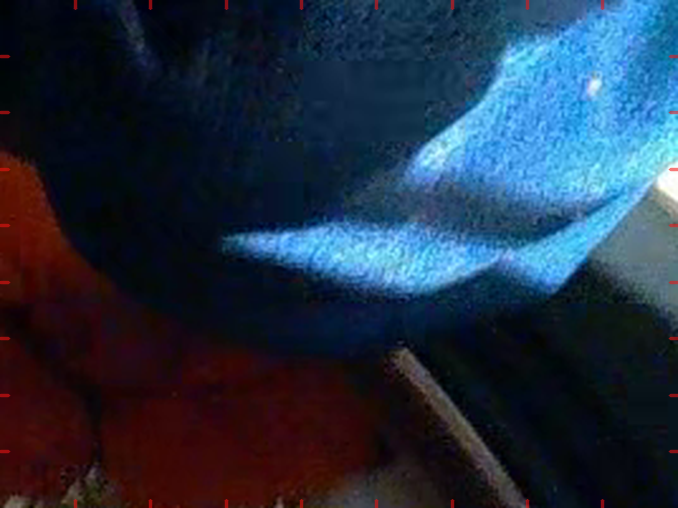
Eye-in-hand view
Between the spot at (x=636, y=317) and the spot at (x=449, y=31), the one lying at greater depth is the spot at (x=636, y=317).
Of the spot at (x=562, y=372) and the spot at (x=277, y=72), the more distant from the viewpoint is the spot at (x=562, y=372).
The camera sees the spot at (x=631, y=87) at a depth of 9.3 centimeters.
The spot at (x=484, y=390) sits 22.0 centimeters from the camera.
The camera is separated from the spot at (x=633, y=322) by 20.1 centimeters.
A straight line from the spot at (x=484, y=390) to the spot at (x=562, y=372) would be 1.9 centimeters long.
